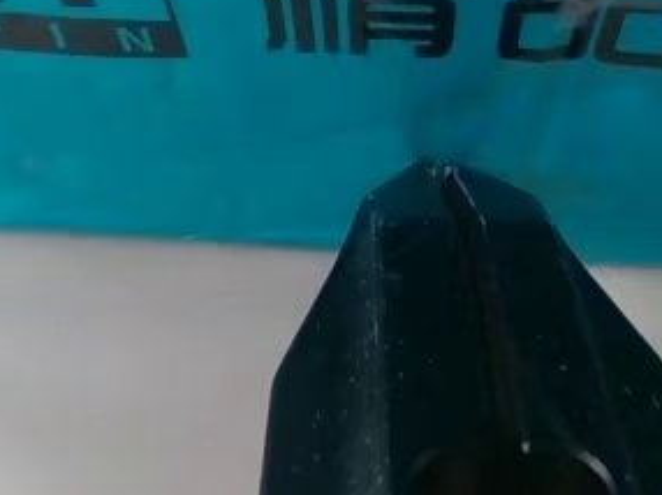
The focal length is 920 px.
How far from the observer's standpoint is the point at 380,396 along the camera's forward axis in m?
0.063

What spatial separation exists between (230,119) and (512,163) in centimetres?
3.2

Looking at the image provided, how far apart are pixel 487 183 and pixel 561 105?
0.016 metres

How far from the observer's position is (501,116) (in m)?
0.098

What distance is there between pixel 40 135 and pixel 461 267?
58 mm

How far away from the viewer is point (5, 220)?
12.6cm

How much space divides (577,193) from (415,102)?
0.081 feet

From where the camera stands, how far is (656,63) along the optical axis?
0.089 metres

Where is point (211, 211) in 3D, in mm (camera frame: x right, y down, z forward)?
(-15, -5, 118)

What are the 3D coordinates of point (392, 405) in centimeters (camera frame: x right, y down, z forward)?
(0.4, 1.0, 6.3)

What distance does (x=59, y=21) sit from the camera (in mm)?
92

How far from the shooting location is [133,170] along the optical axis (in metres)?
0.112

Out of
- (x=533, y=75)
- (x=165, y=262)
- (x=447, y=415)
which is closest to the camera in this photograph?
(x=447, y=415)

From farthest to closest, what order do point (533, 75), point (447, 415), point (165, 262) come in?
point (165, 262) > point (533, 75) > point (447, 415)

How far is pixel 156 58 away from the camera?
9.5cm

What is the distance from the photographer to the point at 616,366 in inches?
2.66

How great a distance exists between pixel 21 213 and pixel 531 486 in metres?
0.084

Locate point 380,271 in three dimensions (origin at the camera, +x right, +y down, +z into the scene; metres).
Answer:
(0.004, 0.002, 0.075)

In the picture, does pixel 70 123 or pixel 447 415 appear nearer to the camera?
pixel 447 415

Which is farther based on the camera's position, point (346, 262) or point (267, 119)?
point (267, 119)

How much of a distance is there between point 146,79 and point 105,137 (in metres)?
0.013

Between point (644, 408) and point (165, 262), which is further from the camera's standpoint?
point (165, 262)

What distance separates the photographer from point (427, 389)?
0.064 m
